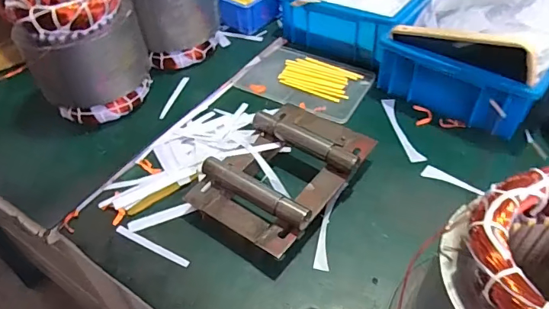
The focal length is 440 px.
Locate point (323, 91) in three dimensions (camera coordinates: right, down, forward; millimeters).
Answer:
(69, -89, 635)

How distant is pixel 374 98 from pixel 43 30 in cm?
43.3

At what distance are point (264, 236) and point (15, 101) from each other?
46.0 cm

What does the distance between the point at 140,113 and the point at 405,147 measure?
36.1 centimetres

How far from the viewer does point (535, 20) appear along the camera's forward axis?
23.18 inches

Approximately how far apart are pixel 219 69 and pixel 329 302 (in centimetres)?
41.4

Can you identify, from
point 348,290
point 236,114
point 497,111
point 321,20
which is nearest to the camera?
point 348,290

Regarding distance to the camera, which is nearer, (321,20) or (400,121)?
(400,121)

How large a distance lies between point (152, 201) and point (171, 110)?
15.6 centimetres

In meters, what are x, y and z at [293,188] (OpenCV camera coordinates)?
(0.021, 0.040, 0.505)

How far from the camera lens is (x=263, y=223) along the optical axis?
1.491 ft

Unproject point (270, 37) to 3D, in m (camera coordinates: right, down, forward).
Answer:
(-0.009, -0.193, 0.738)

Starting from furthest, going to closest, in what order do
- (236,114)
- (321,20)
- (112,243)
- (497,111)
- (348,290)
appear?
(321,20) > (236,114) > (497,111) > (112,243) > (348,290)

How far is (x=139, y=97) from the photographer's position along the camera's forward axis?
2.040ft

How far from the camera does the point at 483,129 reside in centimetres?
57.7

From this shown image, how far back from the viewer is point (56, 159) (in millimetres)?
576

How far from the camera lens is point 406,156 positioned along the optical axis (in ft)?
1.808

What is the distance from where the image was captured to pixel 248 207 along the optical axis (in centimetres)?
47.2

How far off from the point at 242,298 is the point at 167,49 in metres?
0.413

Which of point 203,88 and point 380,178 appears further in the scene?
point 203,88

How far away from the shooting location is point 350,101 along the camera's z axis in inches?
24.61

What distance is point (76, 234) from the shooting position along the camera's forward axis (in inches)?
19.43

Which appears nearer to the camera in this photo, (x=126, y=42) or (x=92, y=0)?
(x=92, y=0)
